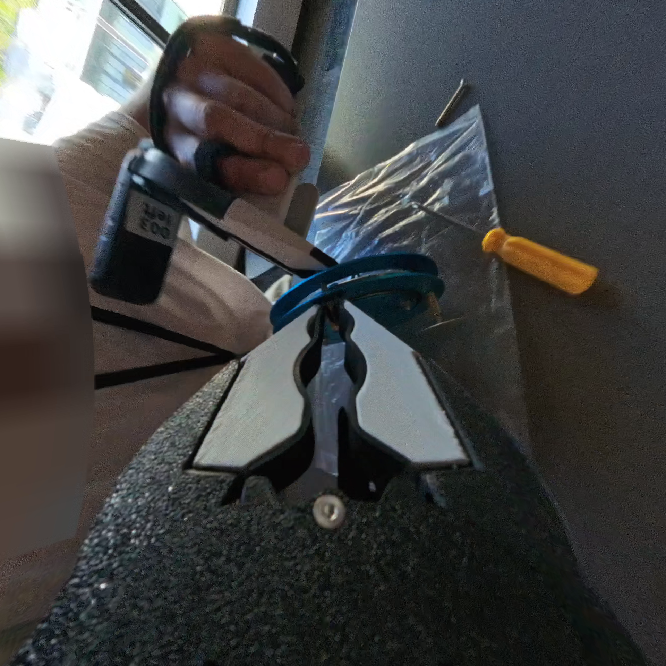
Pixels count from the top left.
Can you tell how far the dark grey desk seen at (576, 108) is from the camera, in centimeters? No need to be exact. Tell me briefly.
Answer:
The camera sees the dark grey desk seen at (576, 108) at a depth of 19 cm.
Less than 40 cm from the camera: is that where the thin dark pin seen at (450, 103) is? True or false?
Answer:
True.
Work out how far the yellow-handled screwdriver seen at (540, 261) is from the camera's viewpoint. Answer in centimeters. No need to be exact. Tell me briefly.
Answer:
The camera sees the yellow-handled screwdriver seen at (540, 261) at a depth of 18 cm.
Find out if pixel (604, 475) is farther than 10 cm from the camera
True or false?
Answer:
True.
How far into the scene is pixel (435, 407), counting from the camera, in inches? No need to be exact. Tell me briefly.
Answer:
The distance between the lens and pixel (435, 407) is 3 in.
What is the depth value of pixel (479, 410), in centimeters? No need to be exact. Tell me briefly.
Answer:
The camera sees pixel (479, 410) at a depth of 8 cm.
